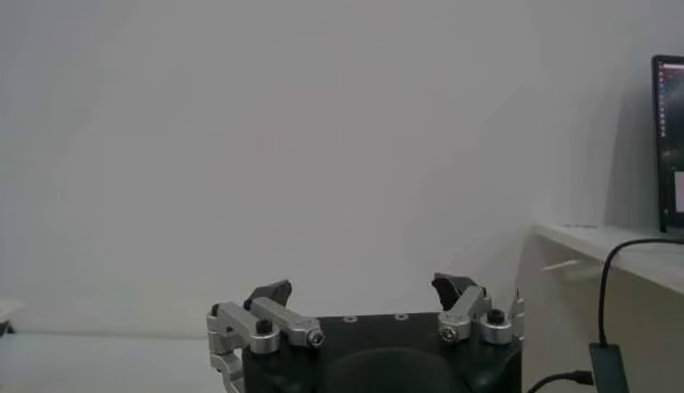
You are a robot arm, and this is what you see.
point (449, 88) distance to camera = 539 mm
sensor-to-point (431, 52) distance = 533 mm
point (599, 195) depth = 562 mm
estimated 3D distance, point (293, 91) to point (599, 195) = 514 mm
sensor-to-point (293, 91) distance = 535 mm
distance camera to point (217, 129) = 540 mm
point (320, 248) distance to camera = 569 mm
